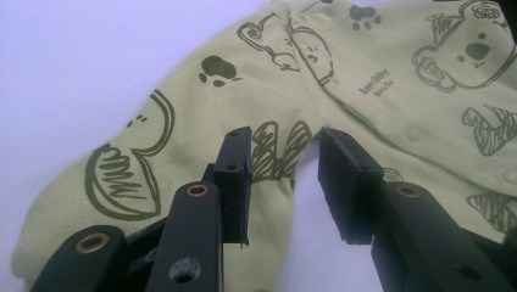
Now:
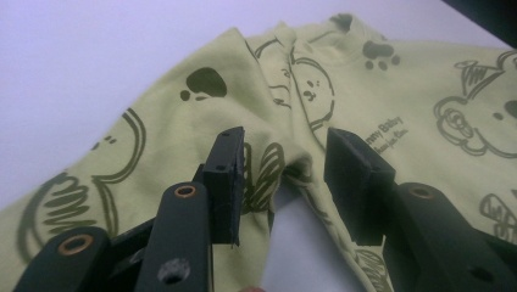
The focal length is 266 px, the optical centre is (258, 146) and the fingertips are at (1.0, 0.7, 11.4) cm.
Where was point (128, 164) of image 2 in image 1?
[160, 140]
